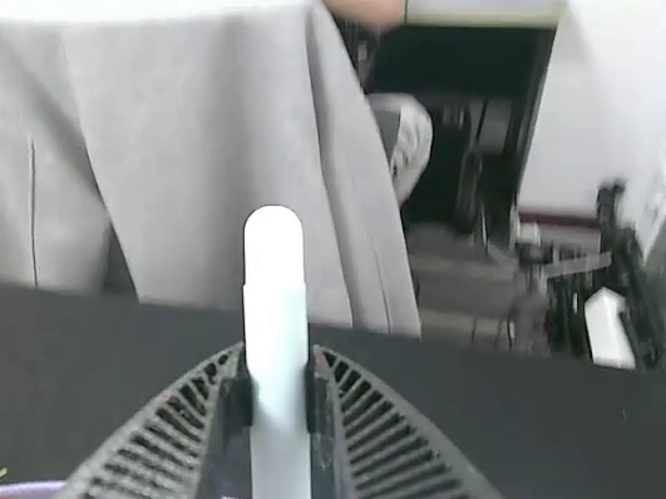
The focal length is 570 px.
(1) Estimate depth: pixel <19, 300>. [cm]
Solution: 52.6
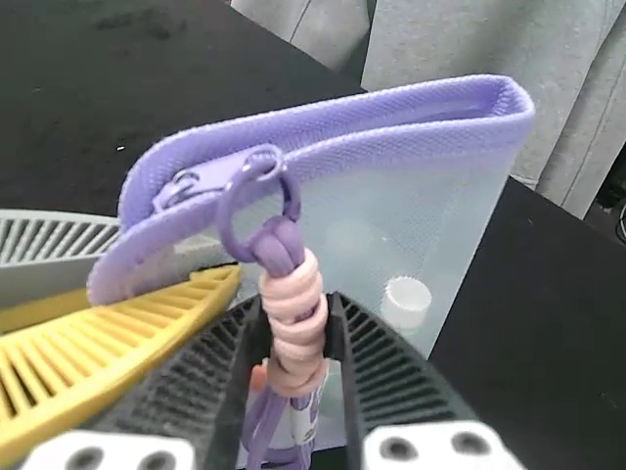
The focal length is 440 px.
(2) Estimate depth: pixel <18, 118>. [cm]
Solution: 37.0
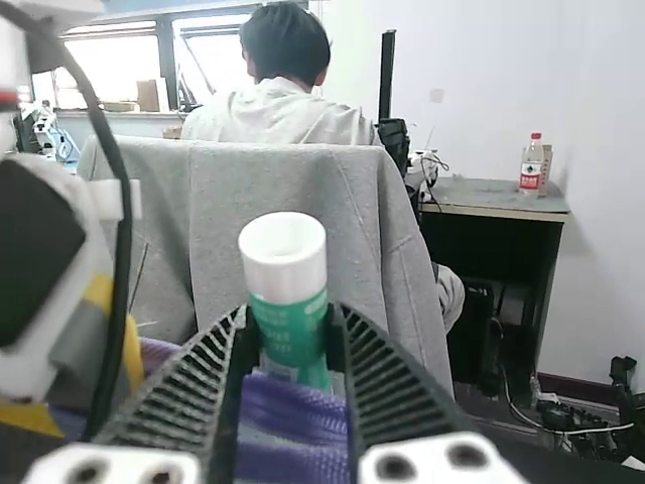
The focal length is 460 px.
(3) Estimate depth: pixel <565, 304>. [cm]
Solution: 154.1
